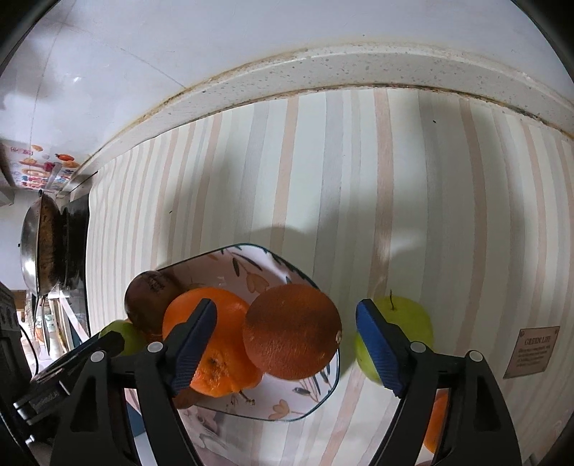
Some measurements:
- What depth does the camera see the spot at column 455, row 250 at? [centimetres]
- 12.8 centimetres, roughly.
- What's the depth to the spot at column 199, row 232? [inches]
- Close to 8.7 inches.
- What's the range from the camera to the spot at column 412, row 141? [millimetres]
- The depth is 142 millimetres.
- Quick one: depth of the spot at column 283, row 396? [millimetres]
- It's about 159 millimetres away.
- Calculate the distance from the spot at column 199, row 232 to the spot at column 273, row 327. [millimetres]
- Looks like 156 millimetres.
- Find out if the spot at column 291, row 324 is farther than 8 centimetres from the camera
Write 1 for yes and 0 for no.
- 1
